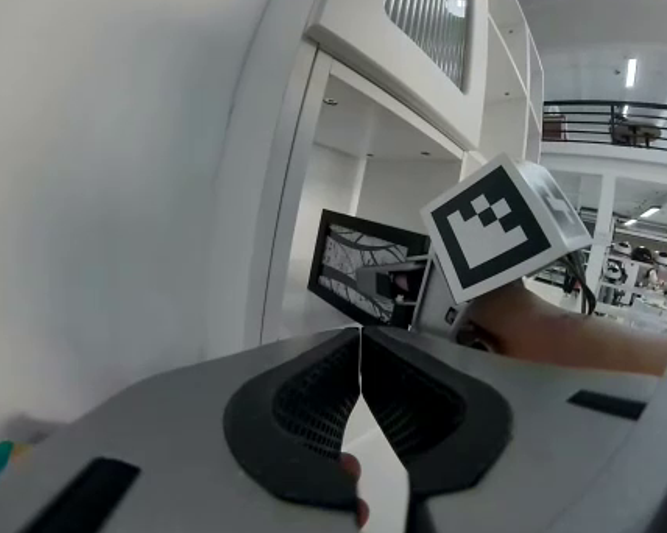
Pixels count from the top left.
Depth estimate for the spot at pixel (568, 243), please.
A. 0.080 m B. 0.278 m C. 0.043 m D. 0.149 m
A. 0.080 m
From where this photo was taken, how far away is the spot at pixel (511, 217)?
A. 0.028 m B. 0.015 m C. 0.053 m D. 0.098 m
D. 0.098 m
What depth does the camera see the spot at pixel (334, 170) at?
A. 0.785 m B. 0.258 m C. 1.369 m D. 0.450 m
D. 0.450 m
